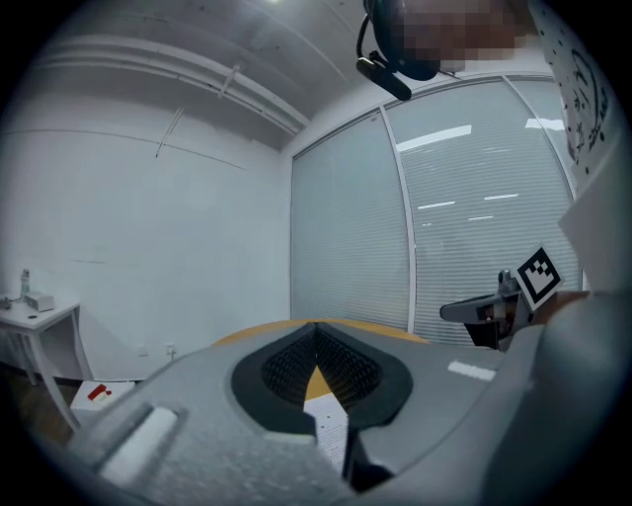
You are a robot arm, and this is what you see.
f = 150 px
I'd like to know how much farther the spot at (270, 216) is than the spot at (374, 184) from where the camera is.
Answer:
~2.5 feet
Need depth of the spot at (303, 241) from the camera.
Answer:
~4.7 feet
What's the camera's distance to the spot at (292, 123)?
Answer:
~5.1 feet
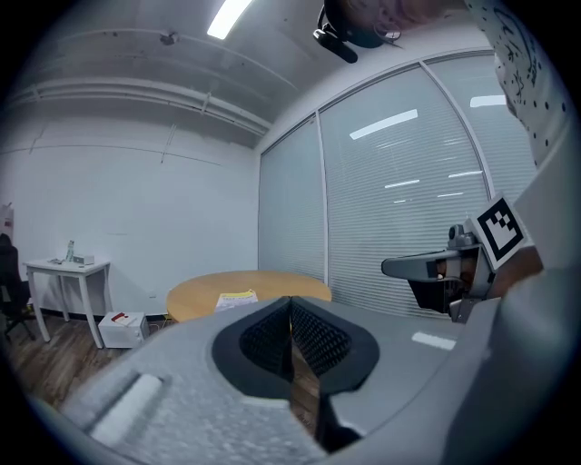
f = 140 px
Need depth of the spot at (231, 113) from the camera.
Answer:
~5.1 feet
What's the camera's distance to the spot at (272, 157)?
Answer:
~5.9 feet
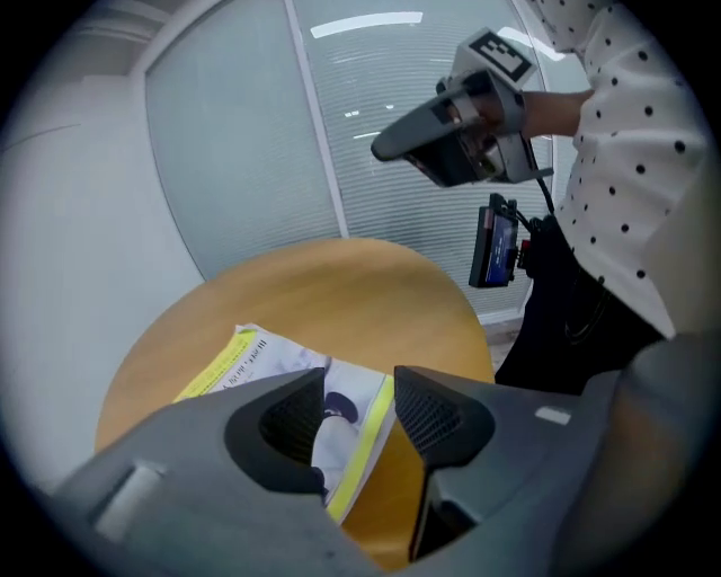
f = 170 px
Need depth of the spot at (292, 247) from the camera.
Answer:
~2.4 feet
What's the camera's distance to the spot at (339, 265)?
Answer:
~1.5 feet
